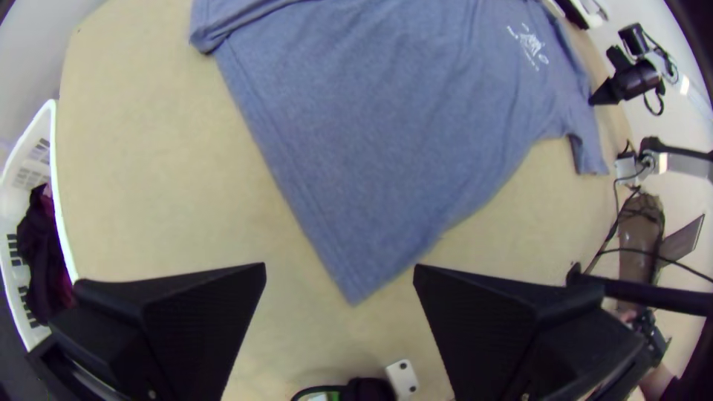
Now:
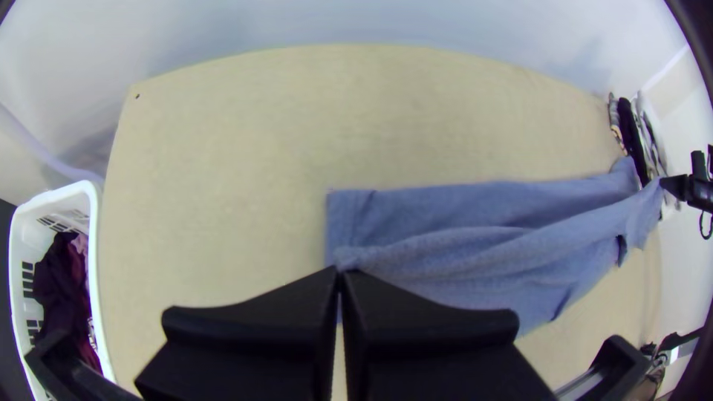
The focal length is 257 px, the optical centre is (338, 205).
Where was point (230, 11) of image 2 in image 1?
out of view
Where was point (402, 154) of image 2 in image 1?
out of view
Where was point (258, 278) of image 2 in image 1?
[153, 62]
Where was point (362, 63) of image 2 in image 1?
out of view
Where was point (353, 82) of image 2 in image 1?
out of view
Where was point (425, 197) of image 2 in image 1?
out of view
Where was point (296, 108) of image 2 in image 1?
out of view
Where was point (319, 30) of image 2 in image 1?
out of view
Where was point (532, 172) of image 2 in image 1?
out of view
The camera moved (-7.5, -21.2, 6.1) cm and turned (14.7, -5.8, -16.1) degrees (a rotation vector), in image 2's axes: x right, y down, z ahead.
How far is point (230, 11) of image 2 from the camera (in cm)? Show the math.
In image 1: out of view, so can't triangulate
Estimated depth ≈ 25.2 cm
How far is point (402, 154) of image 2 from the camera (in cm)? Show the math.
In image 1: out of view, so can't triangulate
Estimated depth ≈ 23.5 cm
